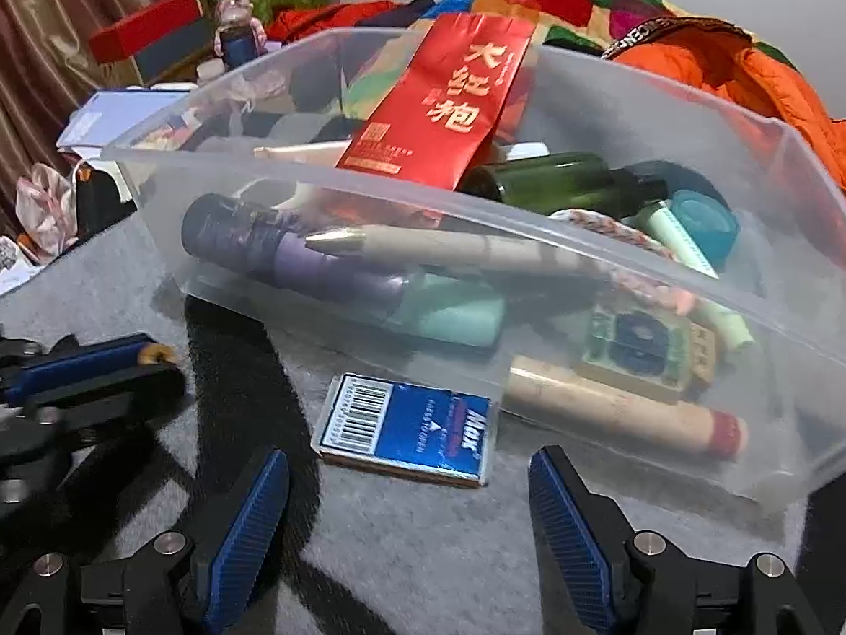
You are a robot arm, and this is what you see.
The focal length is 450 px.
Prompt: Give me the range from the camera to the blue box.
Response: It's about 12.6 centimetres away.

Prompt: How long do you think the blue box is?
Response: close to 5.0 centimetres

